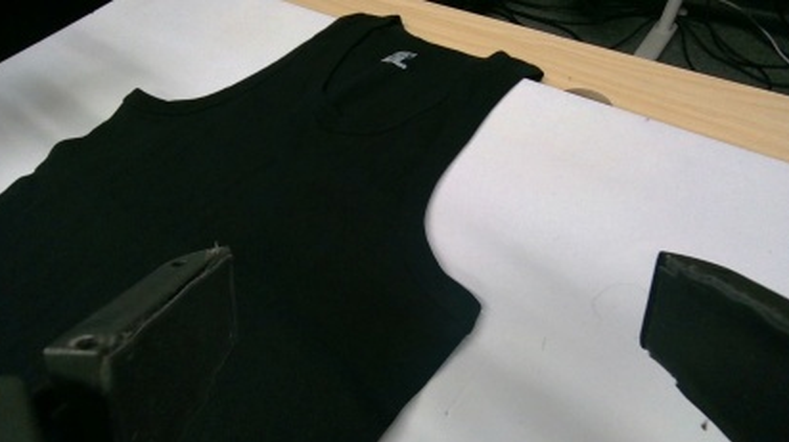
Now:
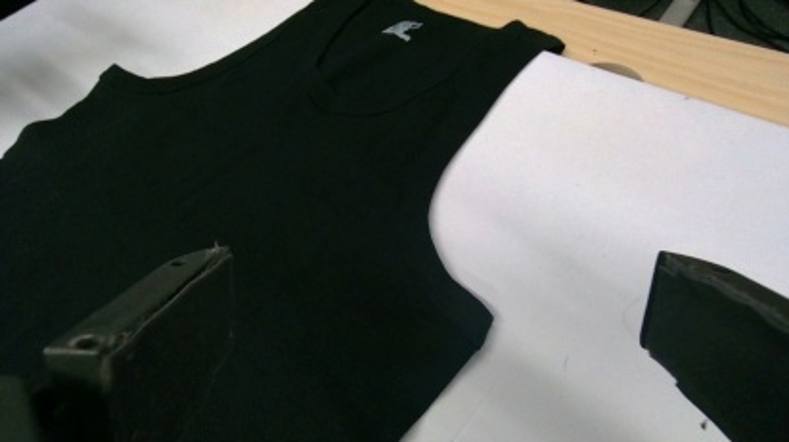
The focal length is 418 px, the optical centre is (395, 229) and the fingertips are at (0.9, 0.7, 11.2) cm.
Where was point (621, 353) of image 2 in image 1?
[592, 335]
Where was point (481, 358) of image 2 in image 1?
[471, 341]
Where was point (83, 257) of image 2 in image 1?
[114, 259]
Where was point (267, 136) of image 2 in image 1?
[279, 153]
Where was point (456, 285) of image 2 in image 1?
[449, 280]
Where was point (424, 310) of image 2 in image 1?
[421, 301]
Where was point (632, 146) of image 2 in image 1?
[601, 161]
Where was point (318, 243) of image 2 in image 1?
[326, 245]
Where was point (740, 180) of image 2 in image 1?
[693, 190]
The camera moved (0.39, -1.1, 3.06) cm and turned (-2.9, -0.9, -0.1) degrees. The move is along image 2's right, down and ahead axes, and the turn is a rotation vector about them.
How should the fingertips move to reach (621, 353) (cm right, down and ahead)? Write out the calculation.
Match in image 1: (592, 335)
Lens distortion: small
Corrected for the turn = (592, 335) rotated by (2.9, 0.9, 0.1) degrees = (598, 314)
Shift in y = 314 - 353 = -39 px
Pixels from centre = 314 - 229 = 85 px
Depth = (focal length * move down - pixels from centre * move ahead) / shift = (418 * (-1.1) - 85 * 3.06) / (-39) = (-459.8 - 260.1) / (-39) = -719.9 / (-39) = 18.5 cm
Right of the camera = (x - centre x) * depth / focal length = (621 - 395) * 18.5 / 418 = 10.0 cm
Down from the camera = (y - centre y) * depth / focal length = (353 - 229) * 18.5 / 418 = 5.5 cm
From the fingertips = (right, down, depth) - fingertips = (10.0, 5.5, 18.5) - (0.9, 0.7, 11.2) = (9.1, 4.8, 7.3) cm
Would closing now pinch that exact spot? no
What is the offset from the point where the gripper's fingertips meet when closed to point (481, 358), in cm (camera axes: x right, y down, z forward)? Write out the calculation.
Match in image 1: (471, 341)
Lens distortion: small
Corrected for the turn = (471, 341) rotated by (2.9, 0.9, 0.1) degrees = (477, 319)
Shift in y = 319 - 358 = -39 px
Pixels from centre = 319 - 229 = 90 px
Depth = (focal length * move down - pixels from centre * move ahead) / shift = (418 * (-1.1) - 90 * 3.06) / (-39) = (-459.8 - 275.4) / (-39) = -735.2 / (-39) = 18.9 cm
Right of the camera = (x - centre x) * depth / focal length = (481 - 395) * 18.9 / 418 = 3.9 cm
Down from the camera = (y - centre y) * depth / focal length = (358 - 229) * 18.9 / 418 = 5.8 cm
From the fingertips = (right, down, depth) - fingertips = (3.9, 5.8, 18.9) - (0.9, 0.7, 11.2) = (3.0, 5.1, 7.7) cm
Would closing now pinch that exact spot? no
